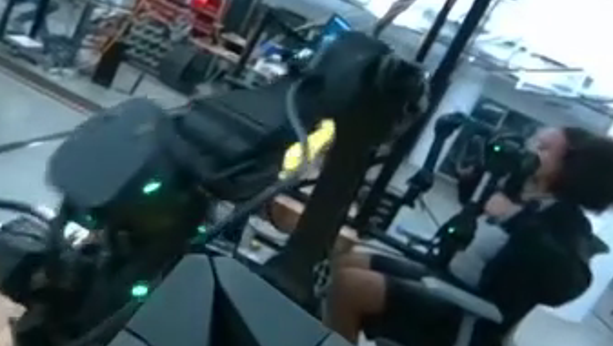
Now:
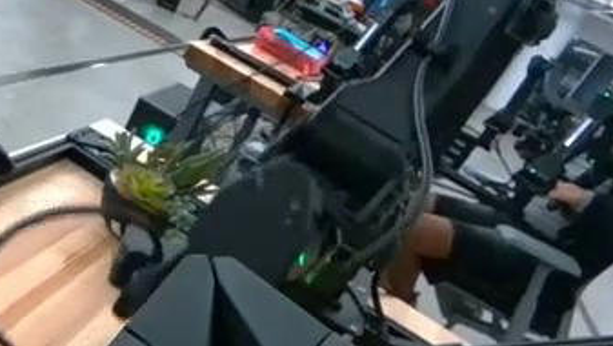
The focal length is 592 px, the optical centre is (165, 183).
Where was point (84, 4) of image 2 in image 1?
[20, 84]
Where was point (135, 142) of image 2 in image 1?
[69, 230]
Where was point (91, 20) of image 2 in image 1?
[27, 100]
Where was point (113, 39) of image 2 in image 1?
[50, 117]
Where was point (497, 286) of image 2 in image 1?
[433, 337]
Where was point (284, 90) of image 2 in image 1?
hidden
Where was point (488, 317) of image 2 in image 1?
out of view
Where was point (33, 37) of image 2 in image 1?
out of view
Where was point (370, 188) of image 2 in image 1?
moved
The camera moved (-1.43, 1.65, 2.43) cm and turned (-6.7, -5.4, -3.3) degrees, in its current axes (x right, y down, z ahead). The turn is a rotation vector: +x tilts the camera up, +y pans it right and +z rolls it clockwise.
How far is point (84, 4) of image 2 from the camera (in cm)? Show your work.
In image 1: (20, 84)
Lens distortion: small
Without the rotation = (20, 84) rotated by (6.7, 5.4, 3.3) degrees = (83, 7)
Shift in y = 7 - 4 = 3 px, too small to triangulate
Depth by eye: about 503.9 cm
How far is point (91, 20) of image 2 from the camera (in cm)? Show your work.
In image 1: (27, 100)
Lens distortion: small
Without the rotation = (27, 100) rotated by (6.7, 5.4, 3.3) degrees = (89, 24)
Shift in y = 24 - 20 = 4 px, too small to triangulate
Depth by eye: about 472.0 cm
